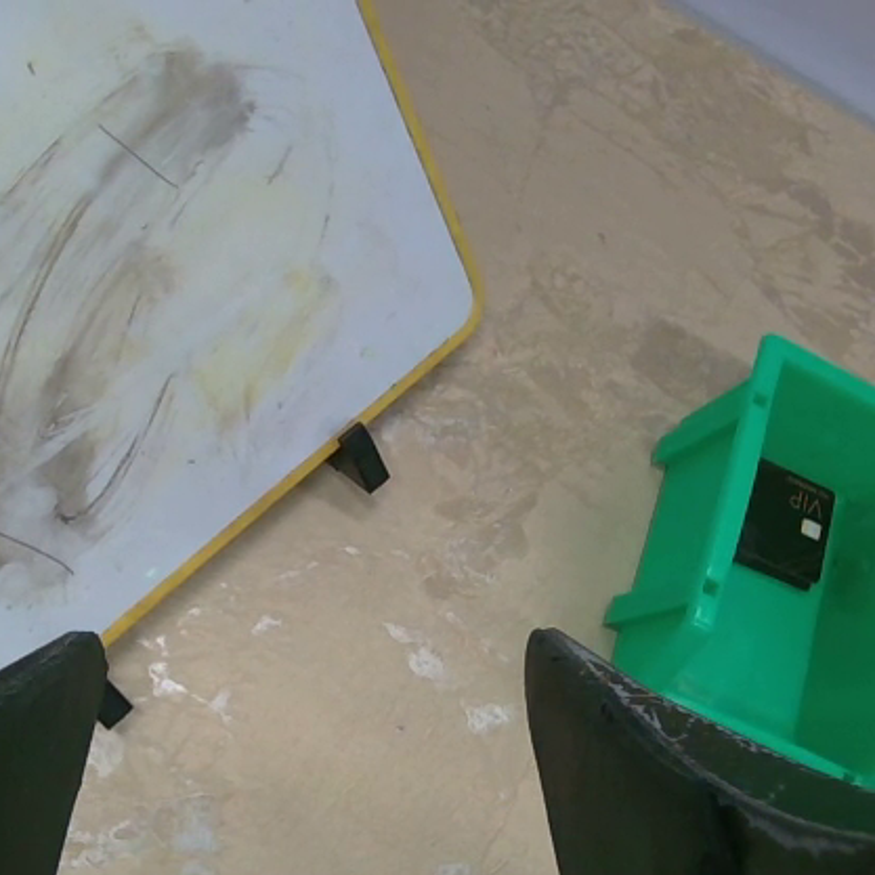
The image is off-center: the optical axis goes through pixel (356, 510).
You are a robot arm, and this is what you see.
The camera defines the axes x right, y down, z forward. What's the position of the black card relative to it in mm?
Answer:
(222, 8, 417)
